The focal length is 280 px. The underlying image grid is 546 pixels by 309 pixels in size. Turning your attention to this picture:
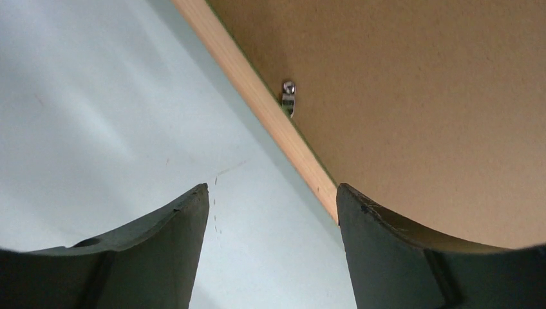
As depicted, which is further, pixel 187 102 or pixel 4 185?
pixel 4 185

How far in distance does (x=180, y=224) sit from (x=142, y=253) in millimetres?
29

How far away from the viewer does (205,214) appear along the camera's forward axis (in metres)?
0.141

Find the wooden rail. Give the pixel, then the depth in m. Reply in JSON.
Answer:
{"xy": [257, 96], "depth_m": 0.167}

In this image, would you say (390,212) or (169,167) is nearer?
(390,212)

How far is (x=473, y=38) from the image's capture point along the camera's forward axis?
163 millimetres

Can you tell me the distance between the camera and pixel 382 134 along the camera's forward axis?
0.189 m

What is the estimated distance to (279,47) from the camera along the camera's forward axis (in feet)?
0.547

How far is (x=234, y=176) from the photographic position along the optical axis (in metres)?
0.209

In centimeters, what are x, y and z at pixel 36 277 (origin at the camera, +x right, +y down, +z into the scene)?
(-4.0, 2.1, 4.7)

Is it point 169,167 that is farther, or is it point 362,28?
point 169,167

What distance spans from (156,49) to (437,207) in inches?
9.07

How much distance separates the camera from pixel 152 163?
0.669 feet

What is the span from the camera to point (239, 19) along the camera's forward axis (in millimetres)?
160

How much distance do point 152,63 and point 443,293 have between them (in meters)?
0.184

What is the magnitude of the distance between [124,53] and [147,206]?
0.115 metres

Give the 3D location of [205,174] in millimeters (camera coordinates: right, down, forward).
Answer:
(-53, 14, 208)

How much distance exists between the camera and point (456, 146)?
0.632 feet
